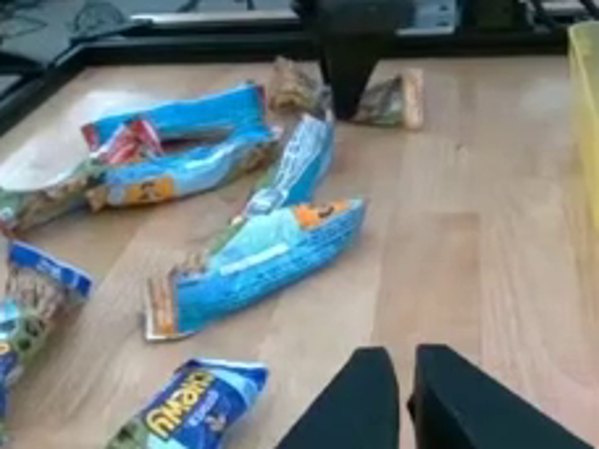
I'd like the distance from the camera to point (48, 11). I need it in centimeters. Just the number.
390.4
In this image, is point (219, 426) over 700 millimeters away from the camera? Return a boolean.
false
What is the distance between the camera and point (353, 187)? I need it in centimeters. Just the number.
52.1
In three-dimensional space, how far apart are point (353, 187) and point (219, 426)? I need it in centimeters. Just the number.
23.5
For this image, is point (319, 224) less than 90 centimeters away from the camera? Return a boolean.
true
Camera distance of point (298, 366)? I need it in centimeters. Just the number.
37.2
